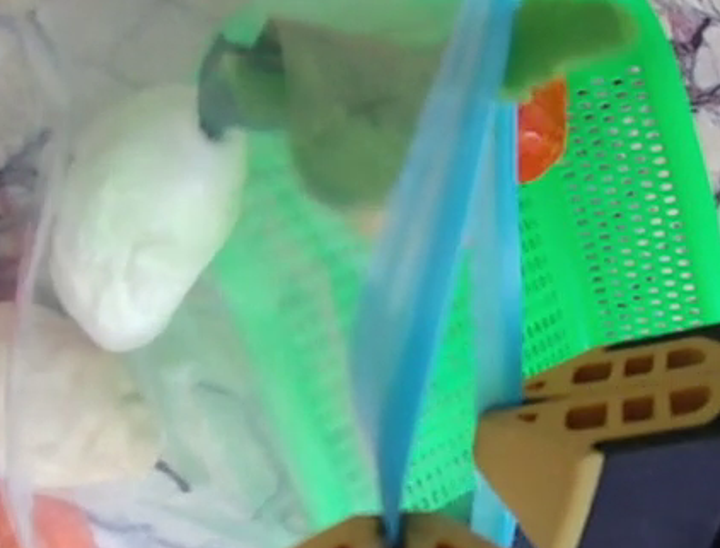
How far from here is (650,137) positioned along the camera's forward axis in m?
0.373

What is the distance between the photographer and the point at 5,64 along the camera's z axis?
28.9 cm

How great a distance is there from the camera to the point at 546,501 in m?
0.136

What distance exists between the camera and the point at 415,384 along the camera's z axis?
95 millimetres

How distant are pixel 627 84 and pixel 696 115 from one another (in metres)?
0.174

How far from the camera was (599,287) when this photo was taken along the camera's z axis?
0.433 metres

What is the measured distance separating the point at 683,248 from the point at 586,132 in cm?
9.1

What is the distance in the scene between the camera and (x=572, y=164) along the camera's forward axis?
0.421 m

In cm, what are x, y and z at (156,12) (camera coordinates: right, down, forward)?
(-9.9, -12.2, 31.6)

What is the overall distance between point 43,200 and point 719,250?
0.352 m

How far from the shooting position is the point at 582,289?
0.436 metres

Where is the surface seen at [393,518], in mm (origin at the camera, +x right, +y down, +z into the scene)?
(4, 31, 89)

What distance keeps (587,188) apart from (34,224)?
1.019ft

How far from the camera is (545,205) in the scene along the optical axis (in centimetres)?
42.5

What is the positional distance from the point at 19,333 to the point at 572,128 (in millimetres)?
323

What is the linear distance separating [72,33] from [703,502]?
0.311 m

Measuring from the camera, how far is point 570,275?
1.417 ft

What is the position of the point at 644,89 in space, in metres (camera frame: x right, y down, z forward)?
(0.156, -0.099, 0.364)

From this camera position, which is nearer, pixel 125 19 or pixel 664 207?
pixel 125 19
